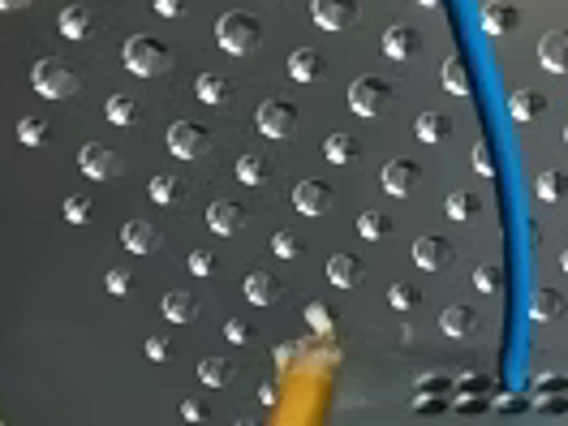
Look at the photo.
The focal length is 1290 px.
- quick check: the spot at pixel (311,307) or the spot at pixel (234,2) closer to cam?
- the spot at pixel (234,2)
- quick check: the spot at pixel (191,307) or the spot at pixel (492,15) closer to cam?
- the spot at pixel (492,15)
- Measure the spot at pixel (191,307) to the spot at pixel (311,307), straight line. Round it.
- around 3 cm
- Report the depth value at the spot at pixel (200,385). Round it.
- around 32 cm
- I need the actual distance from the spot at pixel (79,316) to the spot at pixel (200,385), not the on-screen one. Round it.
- around 3 cm
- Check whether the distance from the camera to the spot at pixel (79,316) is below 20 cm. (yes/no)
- no
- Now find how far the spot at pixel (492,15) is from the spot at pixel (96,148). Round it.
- around 9 cm
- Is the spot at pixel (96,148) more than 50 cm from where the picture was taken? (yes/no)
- no
